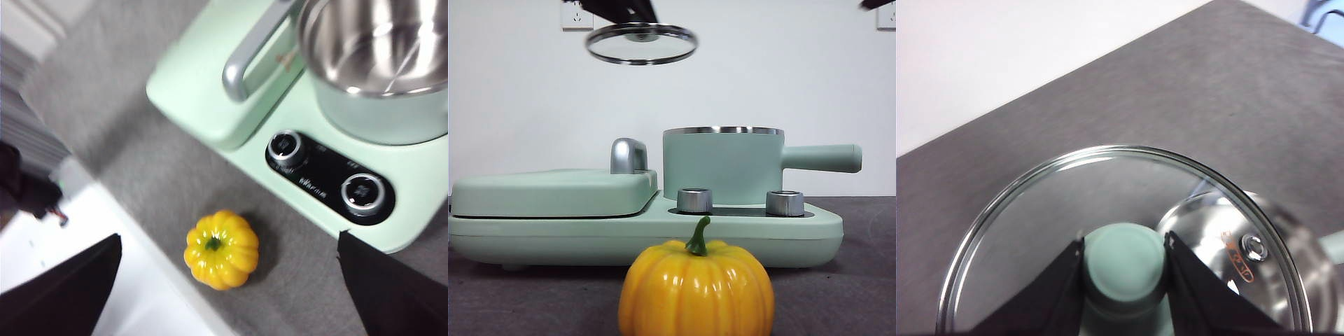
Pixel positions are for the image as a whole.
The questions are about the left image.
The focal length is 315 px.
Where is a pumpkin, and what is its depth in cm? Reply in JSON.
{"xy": [223, 250], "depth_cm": 31.9}
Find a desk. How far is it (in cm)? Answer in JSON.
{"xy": [175, 168], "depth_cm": 45.3}
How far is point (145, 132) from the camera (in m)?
0.51
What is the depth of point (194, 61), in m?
0.39
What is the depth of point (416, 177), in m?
0.27
